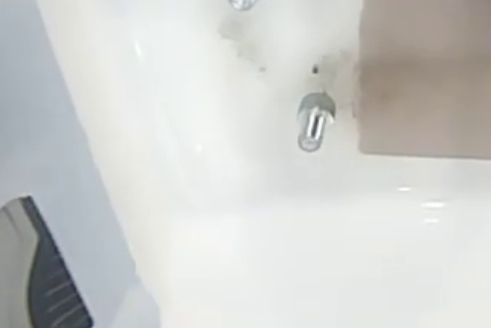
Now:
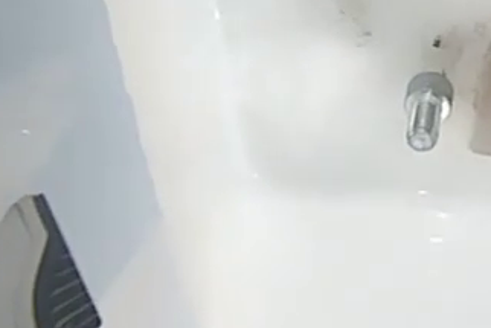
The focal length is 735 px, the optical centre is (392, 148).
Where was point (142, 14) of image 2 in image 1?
[90, 74]
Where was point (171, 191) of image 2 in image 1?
[130, 216]
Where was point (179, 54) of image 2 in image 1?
[122, 102]
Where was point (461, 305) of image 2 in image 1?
[381, 288]
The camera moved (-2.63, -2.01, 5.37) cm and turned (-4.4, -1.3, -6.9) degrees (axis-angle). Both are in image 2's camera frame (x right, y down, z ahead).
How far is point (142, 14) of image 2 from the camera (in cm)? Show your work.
Same point in image 1: (90, 74)
Lens distortion: too large to triangulate
Depth ≈ 18.2 cm
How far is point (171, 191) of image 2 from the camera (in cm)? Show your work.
Same point in image 1: (130, 216)
Lens distortion: too large to triangulate
Depth ≈ 22.4 cm
